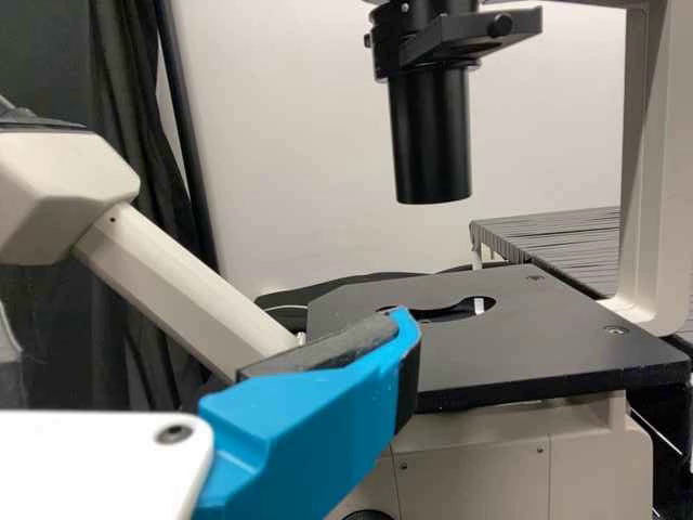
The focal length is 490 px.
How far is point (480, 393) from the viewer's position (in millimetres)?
261

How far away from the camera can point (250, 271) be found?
1.19 meters

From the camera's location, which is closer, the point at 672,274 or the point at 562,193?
the point at 672,274

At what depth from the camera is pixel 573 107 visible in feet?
3.53

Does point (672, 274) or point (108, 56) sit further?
point (108, 56)

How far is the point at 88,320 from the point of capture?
104.6cm

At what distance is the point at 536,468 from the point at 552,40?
3.242 feet

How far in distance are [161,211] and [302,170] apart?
0.33 metres

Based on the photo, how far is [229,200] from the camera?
1157 millimetres

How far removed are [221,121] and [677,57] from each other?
38.22 inches

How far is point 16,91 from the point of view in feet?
3.15

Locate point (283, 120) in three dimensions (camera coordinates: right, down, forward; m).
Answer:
(-0.136, -0.307, 1.109)

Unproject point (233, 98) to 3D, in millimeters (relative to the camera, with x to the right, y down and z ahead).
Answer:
(-247, -357, 1104)

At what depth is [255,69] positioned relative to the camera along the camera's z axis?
42.84 inches

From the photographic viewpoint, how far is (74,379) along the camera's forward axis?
3.466 ft

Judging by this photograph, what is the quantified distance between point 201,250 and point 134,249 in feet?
2.79

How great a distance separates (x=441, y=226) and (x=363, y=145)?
0.26 metres

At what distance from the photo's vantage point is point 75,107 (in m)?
0.99

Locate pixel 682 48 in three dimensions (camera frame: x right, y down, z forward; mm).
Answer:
(205, -126, 293)

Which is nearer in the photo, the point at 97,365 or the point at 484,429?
the point at 484,429

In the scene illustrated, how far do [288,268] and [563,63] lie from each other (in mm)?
763
